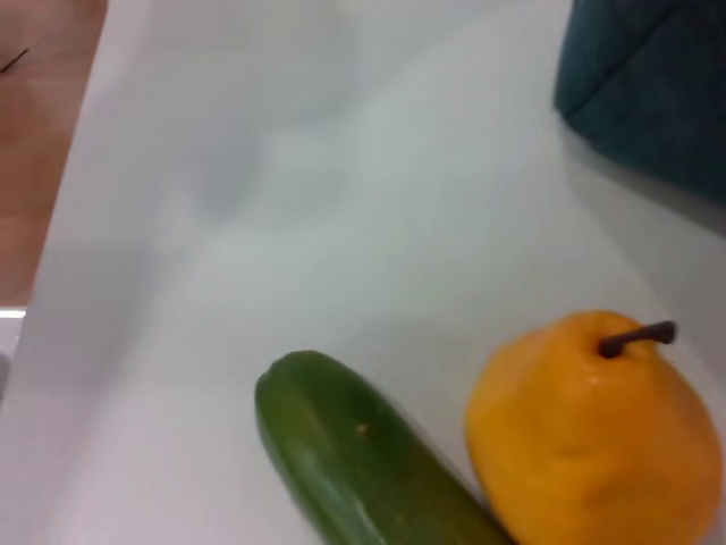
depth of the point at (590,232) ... 27.0 cm
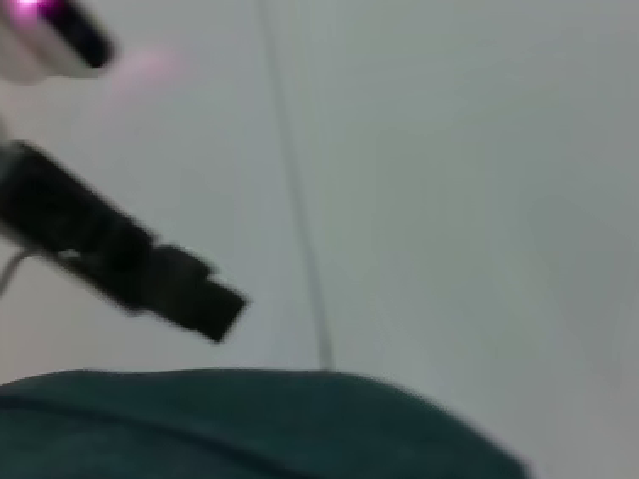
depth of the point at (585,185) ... 51.4 cm
